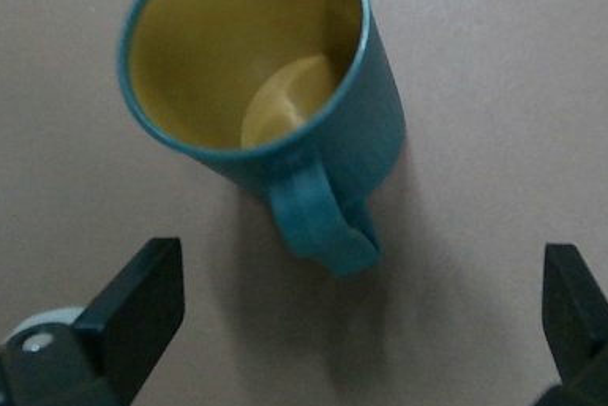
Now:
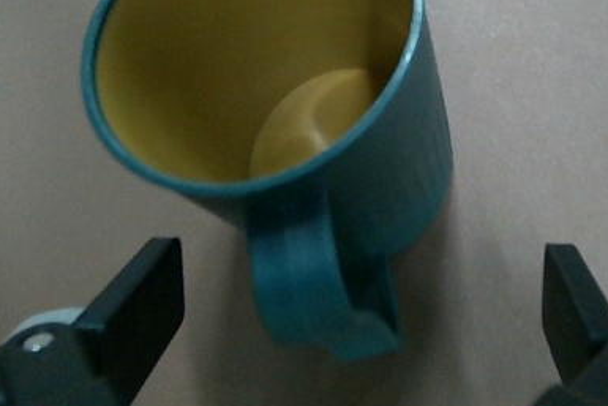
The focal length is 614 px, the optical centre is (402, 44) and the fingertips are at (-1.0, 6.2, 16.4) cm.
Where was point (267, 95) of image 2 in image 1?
[250, 82]
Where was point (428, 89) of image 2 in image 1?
[381, 68]
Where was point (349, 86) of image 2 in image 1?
[314, 70]
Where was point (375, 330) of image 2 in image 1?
[362, 245]
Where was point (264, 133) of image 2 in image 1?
[250, 112]
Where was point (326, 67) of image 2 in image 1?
[293, 56]
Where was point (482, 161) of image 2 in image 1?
[427, 116]
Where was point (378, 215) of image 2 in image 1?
[355, 163]
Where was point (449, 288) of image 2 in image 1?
[413, 214]
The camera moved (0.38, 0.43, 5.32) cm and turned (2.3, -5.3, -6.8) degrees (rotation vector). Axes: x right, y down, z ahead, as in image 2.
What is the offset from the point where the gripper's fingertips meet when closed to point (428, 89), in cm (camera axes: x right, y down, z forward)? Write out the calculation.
Same point in image 1: (381, 68)
Lens distortion: small
Corrected for the turn = (381, 68) rotated by (-2.3, 5.3, 6.8) degrees = (434, 93)
Shift in x = 434 - 428 = 6 px, too small to triangulate
Depth by eye ≈ 14.5 cm
Right of the camera = (x - centre x) × depth / focal length = (428 - 402) × 14.5 / 614 = 0.6 cm
Down from the camera = (y - centre y) × depth / focal length = (89 - 44) × 14.5 / 614 = 1.1 cm
Offset = (right, down, depth) - fingertips = (0.6, 1.1, 14.5) - (-1.0, 6.2, 16.4) = (1.6, -5.1, -1.9) cm
Between the fingers? no
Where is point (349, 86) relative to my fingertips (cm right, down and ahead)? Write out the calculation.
Same point in image 1: (314, 70)
Lens distortion: small
Corrected for the turn = (314, 70) rotated by (-2.3, 5.3, 6.8) degrees = (367, 87)
Shift in x = 367 - 349 = 18 px
Pixels from centre = 367 - 402 = -35 px
Depth = (focal length × move right - pixels from centre × move ahead) / shift = (614 × 0.38 - (-35) × 5.32) / 18 = (233.32 - (-186.2)) / 18 = 419.52 / 18 = 23.3 cm
Right of the camera = (x - centre x) × depth / focal length = (349 - 402) × 23.3 / 614 = -2.0 cm
Down from the camera = (y - centre y) × depth / focal length = (86 - 44) × 23.3 / 614 = 1.6 cm
Offset = (right, down, depth) - fingertips = (-2.0, 1.6, 23.3) - (-1.0, 6.2, 16.4) = (-1.0, -4.6, 6.9) cm
Between the fingers? no
